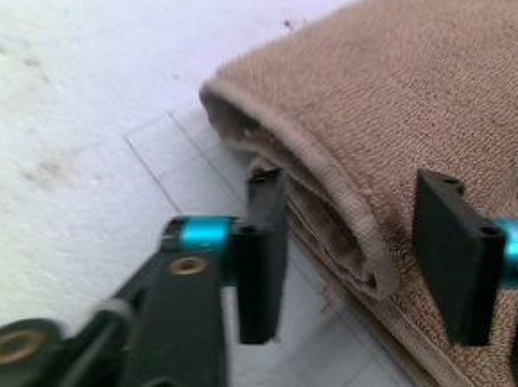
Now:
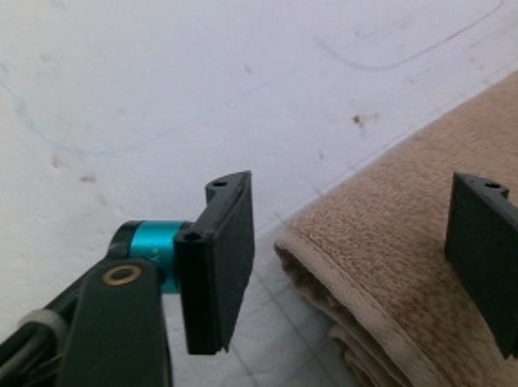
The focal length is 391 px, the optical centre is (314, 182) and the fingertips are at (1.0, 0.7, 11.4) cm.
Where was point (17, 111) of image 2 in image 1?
out of view
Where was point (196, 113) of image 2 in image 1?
[136, 15]
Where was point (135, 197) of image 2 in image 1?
[76, 78]
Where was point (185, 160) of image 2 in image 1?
[125, 50]
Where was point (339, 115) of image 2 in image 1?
[271, 20]
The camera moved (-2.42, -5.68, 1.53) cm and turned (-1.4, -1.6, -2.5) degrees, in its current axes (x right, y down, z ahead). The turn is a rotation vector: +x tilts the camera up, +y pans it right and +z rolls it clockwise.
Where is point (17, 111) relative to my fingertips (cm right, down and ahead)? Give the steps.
Match in image 1: out of view, so can't triangulate
Depth by eye ~ 15.4 cm
Right of the camera ~ -11.9 cm
Down from the camera ~ -2.8 cm
Offset = (right, down, depth) - fingertips = (-11.9, -2.8, 15.4) - (1.0, 0.7, 11.4) = (-12.9, -3.5, 4.0) cm
If I closed now, would that point be between the fingertips? no
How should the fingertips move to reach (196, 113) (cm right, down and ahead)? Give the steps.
Match in image 1: (136, 15)
Lens distortion: small
Corrected for the turn = (136, 15) rotated by (1.4, 1.6, 2.5) degrees = (155, -2)
Disparity in y = -2 - 113 = -115 px
Pixels from centre = -2 - 182 = -184 px
Depth = (focal length * move down - pixels from centre * move ahead) / disparity = (391 * (-5.68) - (-184) * 1.53) / (-115) = (-2220.88 - (-281.52)) / (-115) = -1939.36 / (-115) = 16.9 cm
Right of the camera = (x - centre x) * depth / focal length = (196 - 314) * 16.9 / 391 = -5.1 cm
Down from the camera = (y - centre y) * depth / focal length = (113 - 182) * 16.9 / 391 = -3.0 cm
Offset = (right, down, depth) - fingertips = (-5.1, -3.0, 16.9) - (1.0, 0.7, 11.4) = (-6.1, -3.7, 5.5) cm
If I closed now, would that point be between the fingertips? no
